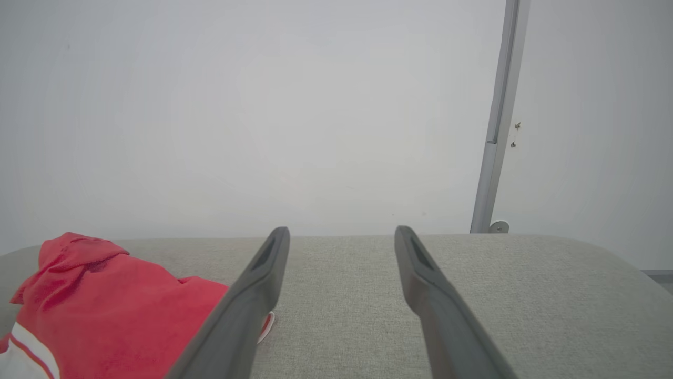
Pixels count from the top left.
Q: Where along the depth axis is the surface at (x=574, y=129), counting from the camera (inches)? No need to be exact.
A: About 21in.
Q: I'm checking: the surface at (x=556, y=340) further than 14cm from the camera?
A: Yes.
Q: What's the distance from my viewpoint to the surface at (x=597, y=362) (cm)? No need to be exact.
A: About 19cm.
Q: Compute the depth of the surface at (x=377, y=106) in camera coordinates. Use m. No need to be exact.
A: About 0.47m.
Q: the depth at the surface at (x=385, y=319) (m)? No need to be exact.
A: About 0.25m.
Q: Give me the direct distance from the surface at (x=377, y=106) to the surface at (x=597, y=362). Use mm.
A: About 420mm.
